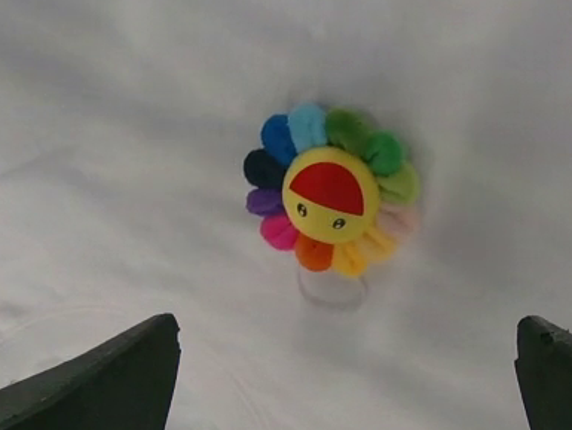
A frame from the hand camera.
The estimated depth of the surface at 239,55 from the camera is 260 millimeters.
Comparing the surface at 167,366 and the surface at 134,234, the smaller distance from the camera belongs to the surface at 167,366.
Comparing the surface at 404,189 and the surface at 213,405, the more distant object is the surface at 213,405.
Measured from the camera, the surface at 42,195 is 294 millimeters away.
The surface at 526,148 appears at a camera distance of 225 millimeters.
